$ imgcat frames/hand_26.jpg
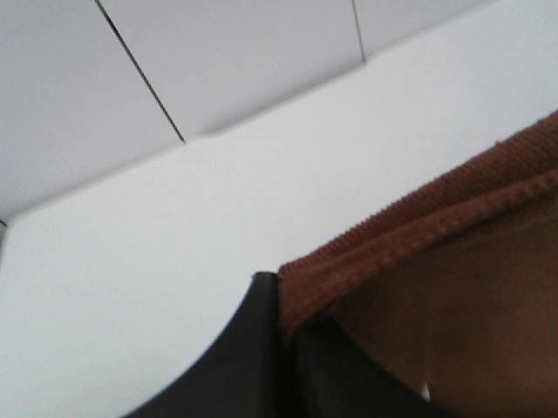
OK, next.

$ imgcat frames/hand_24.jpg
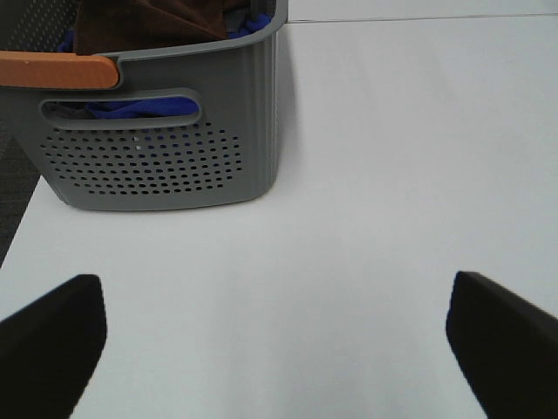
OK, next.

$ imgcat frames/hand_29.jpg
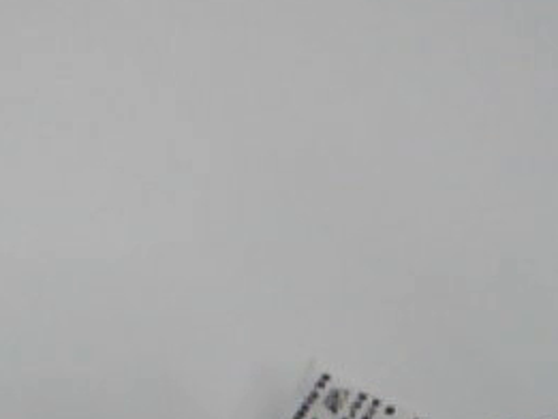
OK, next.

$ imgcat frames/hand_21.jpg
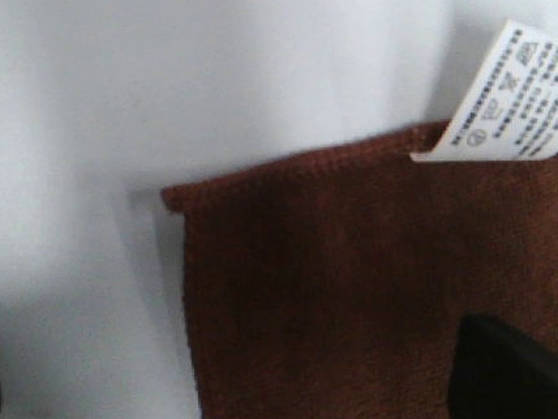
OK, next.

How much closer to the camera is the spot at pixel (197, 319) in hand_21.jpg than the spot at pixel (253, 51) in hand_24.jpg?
0.177 m.
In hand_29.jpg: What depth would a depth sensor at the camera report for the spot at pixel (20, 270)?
0.225 m.
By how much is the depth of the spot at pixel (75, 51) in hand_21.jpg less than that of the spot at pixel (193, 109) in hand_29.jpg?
0.156 m.
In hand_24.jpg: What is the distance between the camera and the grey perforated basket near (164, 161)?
0.381 m.
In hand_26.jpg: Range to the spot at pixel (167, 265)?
0.638 m.
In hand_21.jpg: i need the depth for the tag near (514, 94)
0.130 m.
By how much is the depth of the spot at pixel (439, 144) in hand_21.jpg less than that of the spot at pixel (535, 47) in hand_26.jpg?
0.576 m.
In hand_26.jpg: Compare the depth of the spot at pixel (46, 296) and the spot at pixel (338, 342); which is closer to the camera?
The spot at pixel (338, 342).
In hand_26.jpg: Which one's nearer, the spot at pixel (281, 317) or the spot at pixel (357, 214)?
The spot at pixel (281, 317).
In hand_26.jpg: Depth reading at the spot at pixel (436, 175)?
0.591 m.
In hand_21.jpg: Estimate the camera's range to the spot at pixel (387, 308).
0.138 m.
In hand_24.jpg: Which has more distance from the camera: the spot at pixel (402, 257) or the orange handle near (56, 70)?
The spot at pixel (402, 257).
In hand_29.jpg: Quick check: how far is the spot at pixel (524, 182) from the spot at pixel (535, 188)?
0.003 m.
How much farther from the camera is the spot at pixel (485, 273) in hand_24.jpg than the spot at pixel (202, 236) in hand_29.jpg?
0.152 m.
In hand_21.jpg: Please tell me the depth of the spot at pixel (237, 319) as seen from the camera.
0.131 m.
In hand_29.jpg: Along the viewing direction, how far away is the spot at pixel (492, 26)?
0.327 m.
